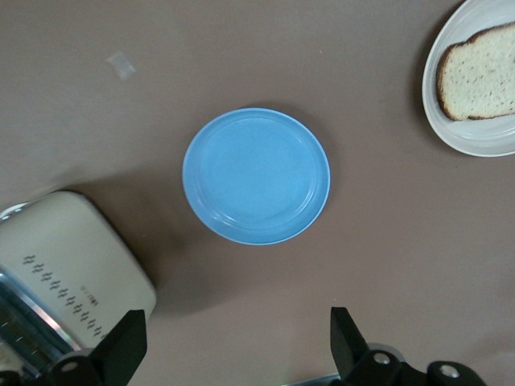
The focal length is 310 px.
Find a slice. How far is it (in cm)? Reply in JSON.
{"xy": [481, 72], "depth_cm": 35.5}
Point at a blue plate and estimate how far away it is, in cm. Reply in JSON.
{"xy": [256, 175], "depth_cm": 43.5}
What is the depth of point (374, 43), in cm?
36.8
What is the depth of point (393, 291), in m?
0.517
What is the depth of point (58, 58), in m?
0.395
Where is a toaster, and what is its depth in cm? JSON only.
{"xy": [64, 265], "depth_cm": 37.9}
